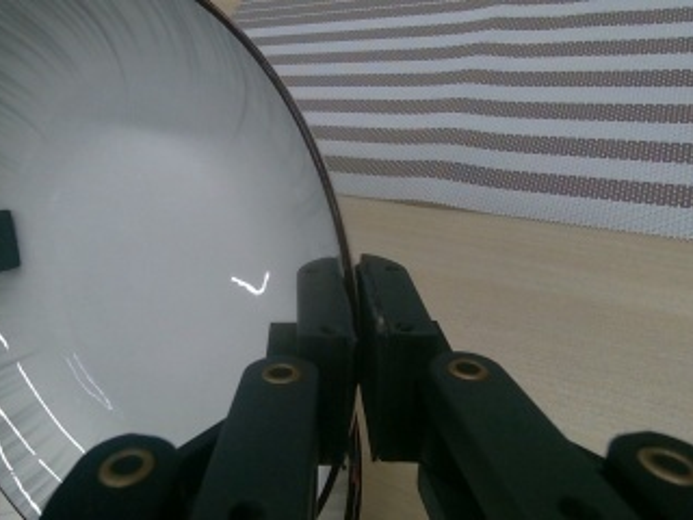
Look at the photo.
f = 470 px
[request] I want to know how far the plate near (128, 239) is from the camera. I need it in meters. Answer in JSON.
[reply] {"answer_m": 0.166}
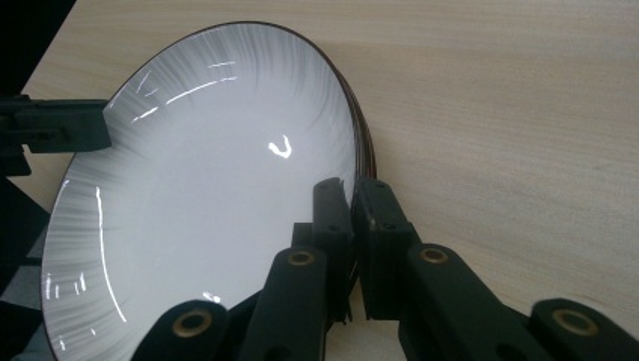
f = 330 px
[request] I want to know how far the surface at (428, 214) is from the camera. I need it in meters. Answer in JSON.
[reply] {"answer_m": 0.147}
